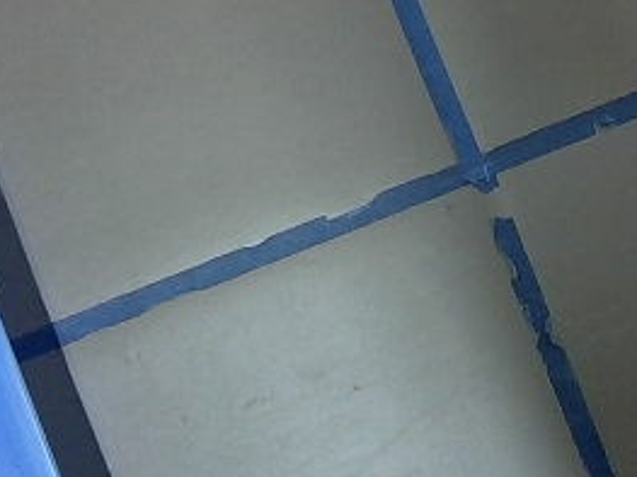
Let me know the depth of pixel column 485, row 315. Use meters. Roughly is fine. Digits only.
0.45
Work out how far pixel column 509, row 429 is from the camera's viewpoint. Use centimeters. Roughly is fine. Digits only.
45
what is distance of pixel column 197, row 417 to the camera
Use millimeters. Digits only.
466
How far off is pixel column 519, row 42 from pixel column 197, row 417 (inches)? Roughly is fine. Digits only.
8
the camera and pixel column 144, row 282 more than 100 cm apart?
nope
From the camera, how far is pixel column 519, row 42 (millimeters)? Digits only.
430
